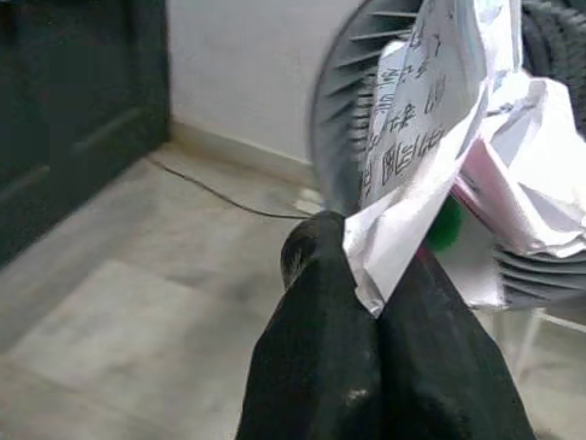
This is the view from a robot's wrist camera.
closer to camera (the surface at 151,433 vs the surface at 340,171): the surface at 340,171
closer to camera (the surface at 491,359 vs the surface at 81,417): the surface at 491,359
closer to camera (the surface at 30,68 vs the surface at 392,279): the surface at 392,279
